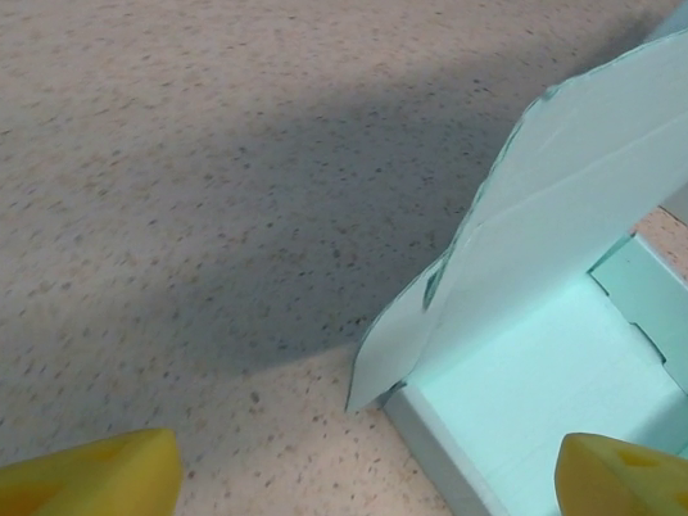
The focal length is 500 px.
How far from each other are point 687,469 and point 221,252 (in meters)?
0.224

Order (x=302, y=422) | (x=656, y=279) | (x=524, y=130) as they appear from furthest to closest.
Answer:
1. (x=656, y=279)
2. (x=302, y=422)
3. (x=524, y=130)

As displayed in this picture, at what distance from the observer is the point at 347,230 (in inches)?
10.87

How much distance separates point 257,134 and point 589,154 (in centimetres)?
21.3

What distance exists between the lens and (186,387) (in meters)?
0.227

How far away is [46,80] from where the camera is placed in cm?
29.7

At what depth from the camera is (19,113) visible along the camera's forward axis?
0.283 metres

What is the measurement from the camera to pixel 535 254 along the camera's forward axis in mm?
176

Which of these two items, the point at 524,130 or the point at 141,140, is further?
the point at 141,140

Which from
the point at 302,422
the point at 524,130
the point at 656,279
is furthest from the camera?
the point at 656,279

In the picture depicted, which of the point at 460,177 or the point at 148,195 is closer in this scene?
the point at 148,195

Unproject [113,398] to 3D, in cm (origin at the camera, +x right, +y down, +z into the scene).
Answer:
(-10.1, 6.2, 22.1)

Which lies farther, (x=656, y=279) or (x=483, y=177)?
(x=483, y=177)

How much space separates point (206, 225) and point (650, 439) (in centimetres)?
25.2

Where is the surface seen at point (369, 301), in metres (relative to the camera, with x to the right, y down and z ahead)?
(0.013, 0.022, 0.258)

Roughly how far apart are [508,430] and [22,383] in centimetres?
22.2

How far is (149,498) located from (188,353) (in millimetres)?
156

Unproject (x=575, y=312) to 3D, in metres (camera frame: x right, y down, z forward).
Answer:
(0.127, 0.030, 0.269)

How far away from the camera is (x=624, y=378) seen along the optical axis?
25.5 cm

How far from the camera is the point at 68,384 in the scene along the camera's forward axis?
0.725 ft

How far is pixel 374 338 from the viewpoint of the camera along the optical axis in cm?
13.0

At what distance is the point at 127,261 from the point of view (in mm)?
251

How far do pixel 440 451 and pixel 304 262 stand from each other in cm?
11.8
